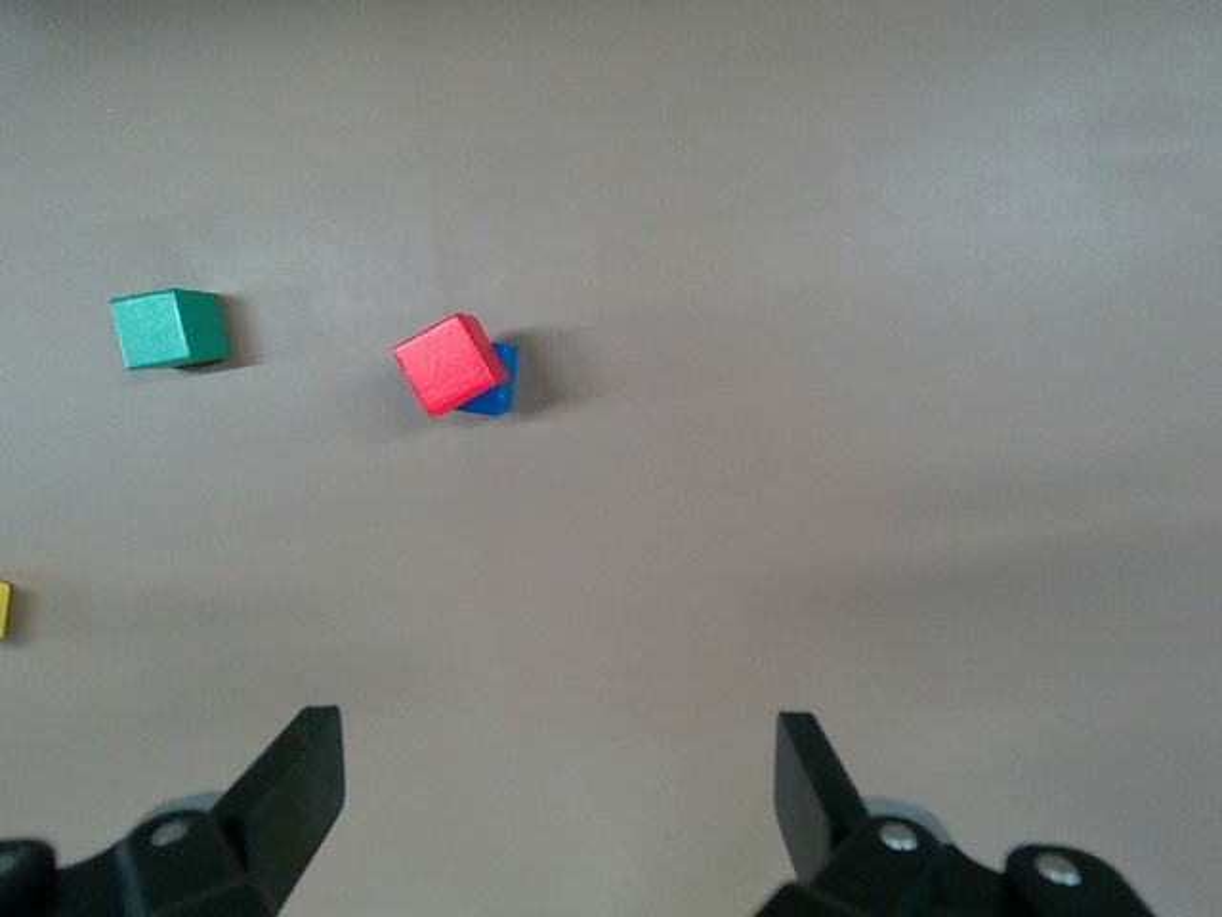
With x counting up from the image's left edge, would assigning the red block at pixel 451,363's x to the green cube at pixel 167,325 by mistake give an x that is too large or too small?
too large
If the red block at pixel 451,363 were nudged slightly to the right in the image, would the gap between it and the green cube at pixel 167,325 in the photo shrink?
no
